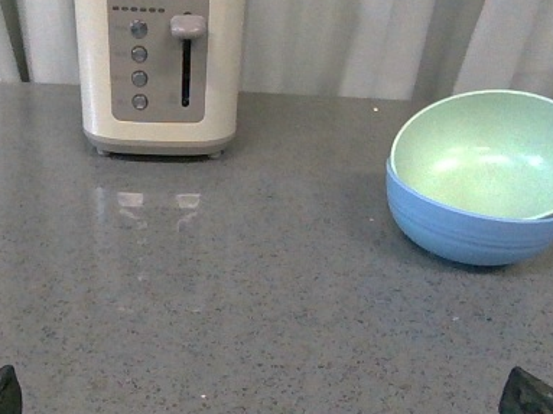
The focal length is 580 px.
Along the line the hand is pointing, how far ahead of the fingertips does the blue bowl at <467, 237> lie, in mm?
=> 271
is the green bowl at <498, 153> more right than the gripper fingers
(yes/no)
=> yes
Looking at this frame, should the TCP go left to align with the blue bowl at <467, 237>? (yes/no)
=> no
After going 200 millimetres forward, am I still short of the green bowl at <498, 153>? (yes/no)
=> yes
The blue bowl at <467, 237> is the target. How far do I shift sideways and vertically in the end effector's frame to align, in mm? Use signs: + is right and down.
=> 172, 109
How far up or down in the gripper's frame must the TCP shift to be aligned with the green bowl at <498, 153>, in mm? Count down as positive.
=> 78
